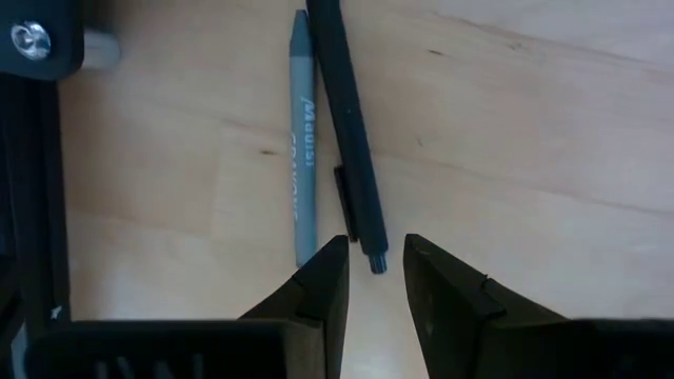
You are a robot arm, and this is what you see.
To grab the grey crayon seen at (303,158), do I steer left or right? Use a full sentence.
Horizontally, the grey crayon seen at (303,158) is offset from the gripper to the left.
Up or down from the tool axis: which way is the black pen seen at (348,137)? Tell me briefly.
Go up.
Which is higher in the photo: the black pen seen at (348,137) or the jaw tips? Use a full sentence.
In the photo, the black pen seen at (348,137) appears higher than the jaw tips.
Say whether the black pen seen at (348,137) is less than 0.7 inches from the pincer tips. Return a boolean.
False
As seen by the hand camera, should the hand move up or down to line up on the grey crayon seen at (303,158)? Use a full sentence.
Seen from the hand camera, aiming at the grey crayon seen at (303,158) calls for a shift up.
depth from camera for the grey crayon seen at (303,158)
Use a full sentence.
As far as I can tell, the grey crayon seen at (303,158) is 4.6 inches from the camera.
